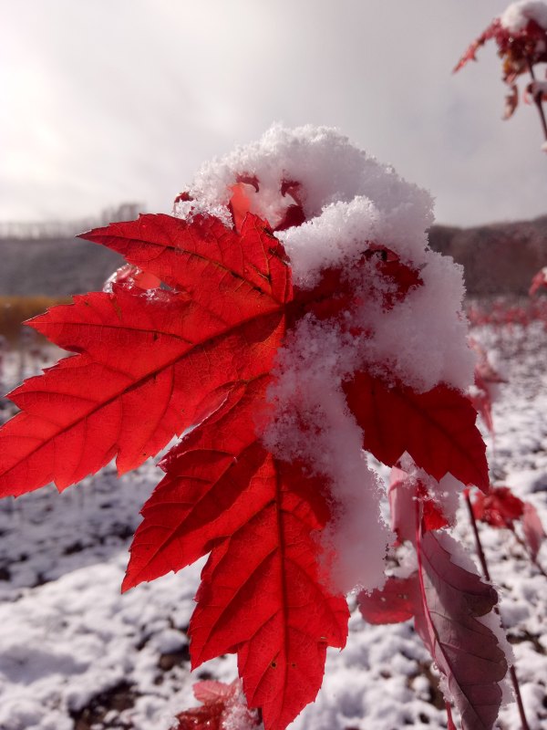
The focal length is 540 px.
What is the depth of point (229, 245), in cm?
9.7
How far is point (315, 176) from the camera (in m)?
0.114
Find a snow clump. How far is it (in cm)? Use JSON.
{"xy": [330, 348], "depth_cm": 10.0}
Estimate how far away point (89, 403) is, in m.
0.094
